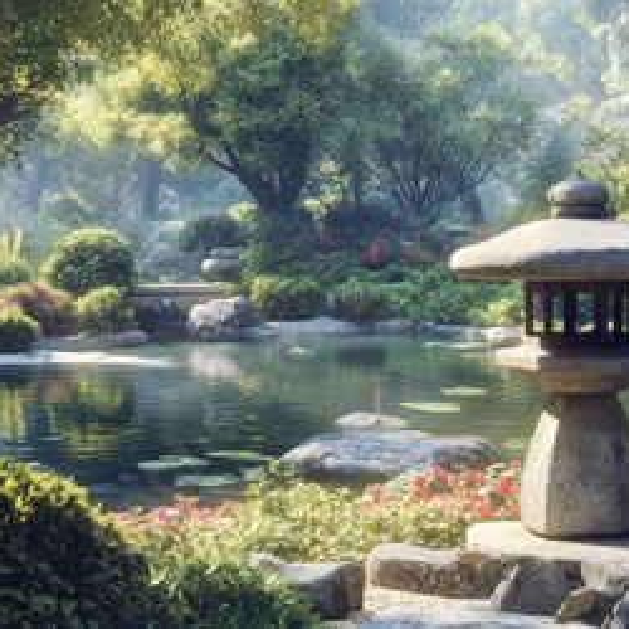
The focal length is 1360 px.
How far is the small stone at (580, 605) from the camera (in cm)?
835.9
